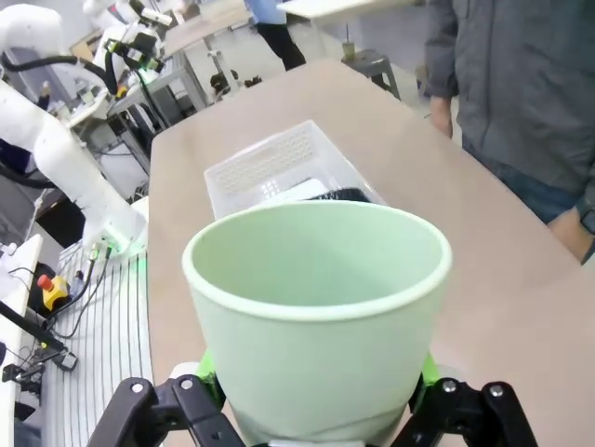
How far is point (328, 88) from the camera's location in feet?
2.594

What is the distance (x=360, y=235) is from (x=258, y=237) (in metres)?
0.036

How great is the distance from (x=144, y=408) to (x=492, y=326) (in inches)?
13.59

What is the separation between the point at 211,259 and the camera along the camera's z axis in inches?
4.07

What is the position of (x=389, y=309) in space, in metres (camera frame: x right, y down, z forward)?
(0.019, 0.015, 0.063)

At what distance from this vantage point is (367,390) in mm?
73

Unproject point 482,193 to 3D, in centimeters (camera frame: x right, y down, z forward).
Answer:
(26.3, -5.7, 41.6)

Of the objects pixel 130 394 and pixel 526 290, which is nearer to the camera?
pixel 130 394

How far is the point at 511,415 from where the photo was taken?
72mm

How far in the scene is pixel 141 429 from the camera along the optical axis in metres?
0.082

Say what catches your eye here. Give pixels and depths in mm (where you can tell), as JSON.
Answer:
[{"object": "basket", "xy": [265, 163]}, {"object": "cup", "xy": [321, 318], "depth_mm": 62}]

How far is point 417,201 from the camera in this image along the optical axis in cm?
45.8

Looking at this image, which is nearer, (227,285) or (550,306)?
(227,285)

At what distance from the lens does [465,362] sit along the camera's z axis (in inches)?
11.84

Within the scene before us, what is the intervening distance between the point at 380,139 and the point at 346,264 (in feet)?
1.676

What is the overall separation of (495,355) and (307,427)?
302 mm

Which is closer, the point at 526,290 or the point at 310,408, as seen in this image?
the point at 310,408

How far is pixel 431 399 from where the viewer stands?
8.6 centimetres
